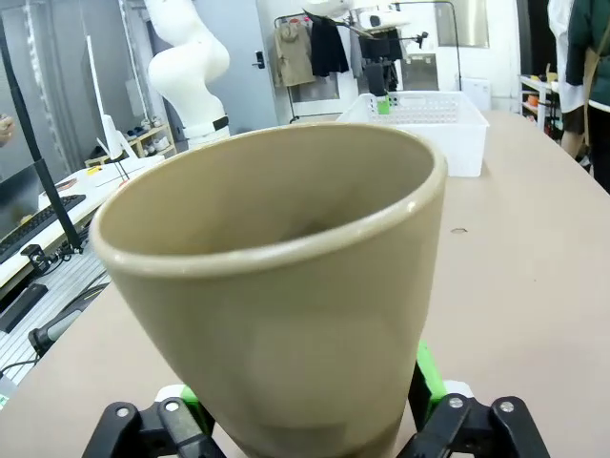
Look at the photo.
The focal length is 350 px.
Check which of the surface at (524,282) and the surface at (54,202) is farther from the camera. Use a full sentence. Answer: Between the surface at (54,202) and the surface at (524,282), the one that lies farther from the camera is the surface at (54,202).
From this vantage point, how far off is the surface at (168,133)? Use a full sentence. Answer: From the viewpoint of this photo, the surface at (168,133) is 322.7 centimeters away.
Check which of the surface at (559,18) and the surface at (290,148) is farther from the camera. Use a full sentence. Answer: Of the two, the surface at (559,18) and the surface at (290,148), the farther is the surface at (559,18).
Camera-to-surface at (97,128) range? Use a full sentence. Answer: The range from the camera to the surface at (97,128) is 268.5 centimeters.
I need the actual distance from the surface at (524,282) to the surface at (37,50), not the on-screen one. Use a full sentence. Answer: The actual distance between the surface at (524,282) and the surface at (37,50) is close to 323.4 centimeters.
